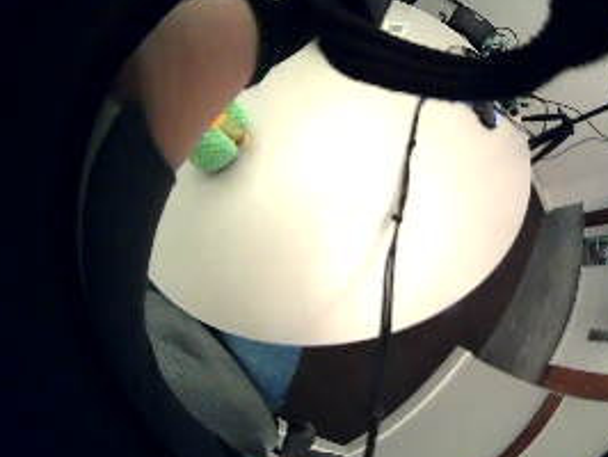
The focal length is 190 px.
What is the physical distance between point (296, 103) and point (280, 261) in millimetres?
209

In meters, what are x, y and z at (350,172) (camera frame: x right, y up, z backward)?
(0.055, 0.069, -0.219)

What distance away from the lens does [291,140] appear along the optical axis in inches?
8.94

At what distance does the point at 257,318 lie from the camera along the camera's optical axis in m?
0.208

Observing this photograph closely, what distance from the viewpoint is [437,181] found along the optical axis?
21.9cm

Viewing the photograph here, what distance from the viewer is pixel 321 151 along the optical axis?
8.79 inches

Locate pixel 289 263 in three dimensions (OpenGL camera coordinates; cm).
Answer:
(-1.8, -3.9, -21.2)

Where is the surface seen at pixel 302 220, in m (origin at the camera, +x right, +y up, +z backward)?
(-0.001, 0.009, -0.216)

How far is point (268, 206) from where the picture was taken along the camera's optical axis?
0.726 ft

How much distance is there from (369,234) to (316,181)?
88 millimetres

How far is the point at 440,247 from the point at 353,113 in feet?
0.762

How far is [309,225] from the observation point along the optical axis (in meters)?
0.215

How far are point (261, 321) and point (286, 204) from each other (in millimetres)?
139

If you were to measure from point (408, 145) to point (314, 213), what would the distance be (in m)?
0.168

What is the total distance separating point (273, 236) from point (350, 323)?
0.133 m

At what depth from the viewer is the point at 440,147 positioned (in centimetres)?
22.4

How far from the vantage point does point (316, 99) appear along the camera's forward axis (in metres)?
0.228

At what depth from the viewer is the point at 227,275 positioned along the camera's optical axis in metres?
0.217
